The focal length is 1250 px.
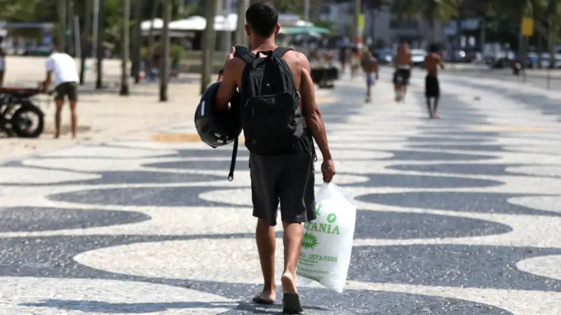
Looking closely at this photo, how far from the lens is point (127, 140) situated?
61.3ft

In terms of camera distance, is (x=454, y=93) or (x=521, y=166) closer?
(x=521, y=166)

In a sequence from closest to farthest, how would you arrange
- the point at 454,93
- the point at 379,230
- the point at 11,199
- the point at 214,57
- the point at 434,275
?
1. the point at 434,275
2. the point at 379,230
3. the point at 11,199
4. the point at 454,93
5. the point at 214,57

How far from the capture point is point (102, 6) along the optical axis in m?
43.6

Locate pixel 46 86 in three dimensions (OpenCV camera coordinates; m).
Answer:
(-3.37, -1.02, 17.98)

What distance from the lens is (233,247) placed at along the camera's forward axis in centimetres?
827

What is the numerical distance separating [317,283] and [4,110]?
13.4 m

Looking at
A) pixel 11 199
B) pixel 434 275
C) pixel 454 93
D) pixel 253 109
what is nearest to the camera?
pixel 253 109

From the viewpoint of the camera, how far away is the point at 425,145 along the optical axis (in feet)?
58.4

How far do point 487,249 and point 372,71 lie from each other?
25.2 metres

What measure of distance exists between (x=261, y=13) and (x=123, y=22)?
28.6m

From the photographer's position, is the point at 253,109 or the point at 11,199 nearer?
the point at 253,109

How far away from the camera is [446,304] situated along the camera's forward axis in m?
6.38

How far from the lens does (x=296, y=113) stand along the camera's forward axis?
6.05 meters

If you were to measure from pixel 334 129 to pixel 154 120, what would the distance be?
4.62m

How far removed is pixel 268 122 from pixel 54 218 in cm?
416

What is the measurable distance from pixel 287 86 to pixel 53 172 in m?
7.92

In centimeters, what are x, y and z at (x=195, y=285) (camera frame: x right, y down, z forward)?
(-46, 70, 684)

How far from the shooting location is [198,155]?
1596cm

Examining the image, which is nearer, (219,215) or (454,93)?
(219,215)

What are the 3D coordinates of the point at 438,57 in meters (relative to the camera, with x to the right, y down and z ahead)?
(3.27, -2.06, 25.81)

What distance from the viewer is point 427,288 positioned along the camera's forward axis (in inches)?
270

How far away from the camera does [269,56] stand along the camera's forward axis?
5.97 m
